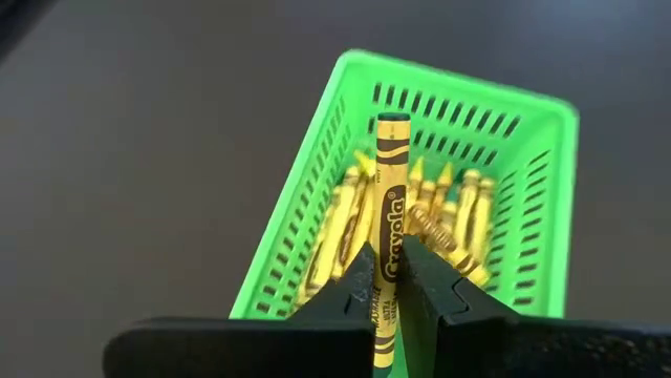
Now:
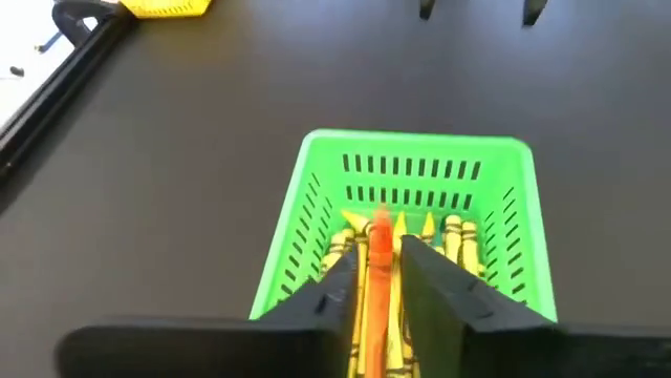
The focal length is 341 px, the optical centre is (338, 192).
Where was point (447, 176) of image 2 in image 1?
[479, 128]
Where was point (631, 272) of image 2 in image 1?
[626, 253]
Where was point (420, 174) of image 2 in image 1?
[452, 120]
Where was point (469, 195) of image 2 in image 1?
[494, 151]
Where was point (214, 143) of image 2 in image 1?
[228, 42]
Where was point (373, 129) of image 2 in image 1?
[404, 61]
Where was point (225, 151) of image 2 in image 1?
[240, 54]
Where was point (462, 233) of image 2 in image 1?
[479, 188]
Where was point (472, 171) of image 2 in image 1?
[507, 127]
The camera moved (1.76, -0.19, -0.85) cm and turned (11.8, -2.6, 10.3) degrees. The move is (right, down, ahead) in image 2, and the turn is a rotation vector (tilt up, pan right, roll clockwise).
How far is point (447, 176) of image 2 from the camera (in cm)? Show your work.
Match in image 1: (479, 128)
Lens distortion: small
Corrected for the turn = (479, 128) rotated by (-11.8, 2.6, -10.3) degrees = (486, 173)
Parallax in x = 486 − 447 = 39 px
Pixels from centre = 486 − 338 = 148 px
Depth = (focal length × move right − pixels from centre × move ahead) ÷ parallax = (341 × 1.76 − 148 × (-0.85)) ÷ 39 = (600.16 − (-125.8)) ÷ 39 = 725.96 ÷ 39 = 18.6 cm
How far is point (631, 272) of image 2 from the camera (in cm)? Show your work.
Match in image 1: (626, 253)
Lens distortion: small
Corrected for the turn = (626, 253) rotated by (-11.8, 2.6, -10.3) degrees = (681, 273)
Parallax in x = 681 − 631 = 50 px
Pixels from centre = 681 − 338 = 343 px
Depth = (focal length × move right − pixels from centre × move ahead) ÷ parallax = (341 × 1.76 − 343 × (-0.85)) ÷ 50 = (600.16 − (-291.55)) ÷ 50 = 891.71 ÷ 50 = 17.8 cm
